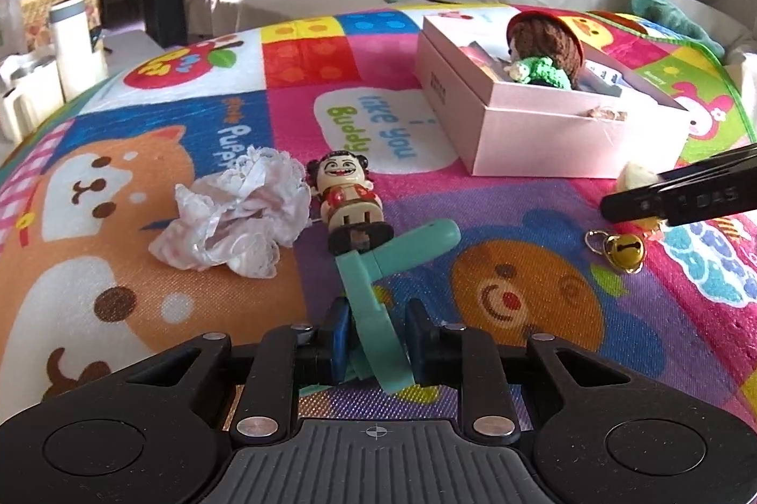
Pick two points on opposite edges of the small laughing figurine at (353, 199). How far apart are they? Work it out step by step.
Actual span ≈ 2.8 cm
Edges: (320, 212), (373, 192)
Span in pixels = √((373 − 320)² + (212 − 192)²) = 57 px
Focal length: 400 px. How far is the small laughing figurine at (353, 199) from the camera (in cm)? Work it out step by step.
Depth = focal length × actual span ÷ span in pixels = 400 × 2.8 ÷ 57 = 19.6 cm
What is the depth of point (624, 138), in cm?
24.8
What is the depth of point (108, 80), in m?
0.394
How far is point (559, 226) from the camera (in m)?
0.224
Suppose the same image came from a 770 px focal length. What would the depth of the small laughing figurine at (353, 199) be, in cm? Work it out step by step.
Depth = focal length × actual span ÷ span in pixels = 770 × 2.8 ÷ 57 = 37.8 cm
